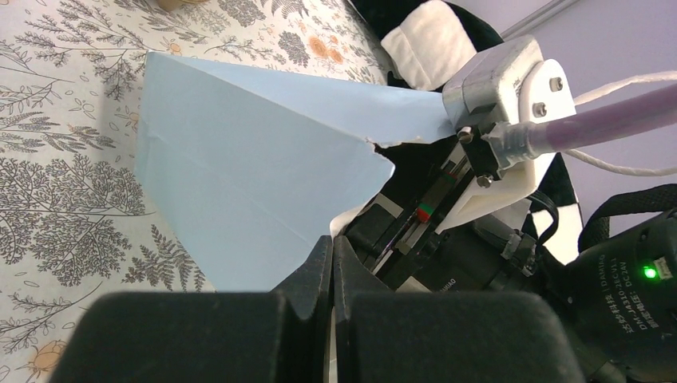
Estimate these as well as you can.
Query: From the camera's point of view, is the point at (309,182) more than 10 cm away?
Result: Yes.
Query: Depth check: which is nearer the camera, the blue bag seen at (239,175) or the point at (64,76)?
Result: The blue bag seen at (239,175).
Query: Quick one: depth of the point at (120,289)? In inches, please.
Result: Approximately 10.9 in.
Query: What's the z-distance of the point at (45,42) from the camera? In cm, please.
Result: Approximately 29.7 cm.
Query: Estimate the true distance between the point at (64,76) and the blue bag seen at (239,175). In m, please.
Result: Approximately 0.231 m.
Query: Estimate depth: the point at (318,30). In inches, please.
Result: Approximately 23.2 in.
